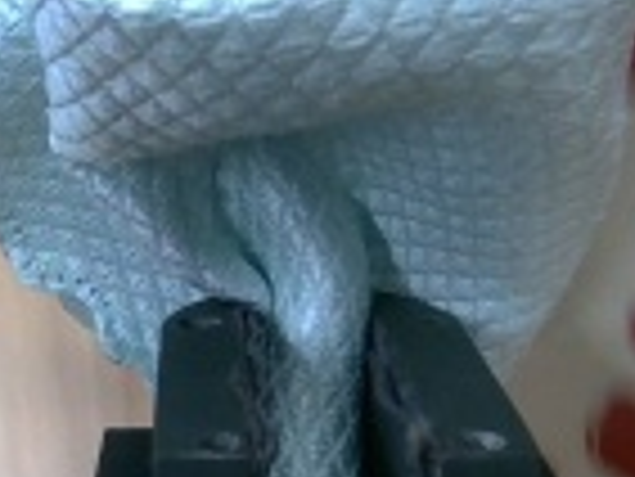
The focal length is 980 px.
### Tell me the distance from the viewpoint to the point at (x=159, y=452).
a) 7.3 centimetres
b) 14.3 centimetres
a) 7.3 centimetres

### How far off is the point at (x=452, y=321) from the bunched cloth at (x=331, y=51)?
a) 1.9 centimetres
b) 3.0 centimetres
b) 3.0 centimetres

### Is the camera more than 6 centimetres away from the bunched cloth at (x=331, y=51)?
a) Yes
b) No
a) Yes

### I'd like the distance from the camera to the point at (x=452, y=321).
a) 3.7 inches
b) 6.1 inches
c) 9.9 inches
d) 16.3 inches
a) 3.7 inches

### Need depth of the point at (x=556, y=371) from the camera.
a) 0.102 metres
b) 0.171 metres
b) 0.171 metres

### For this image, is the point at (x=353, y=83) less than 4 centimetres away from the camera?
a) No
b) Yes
a) No

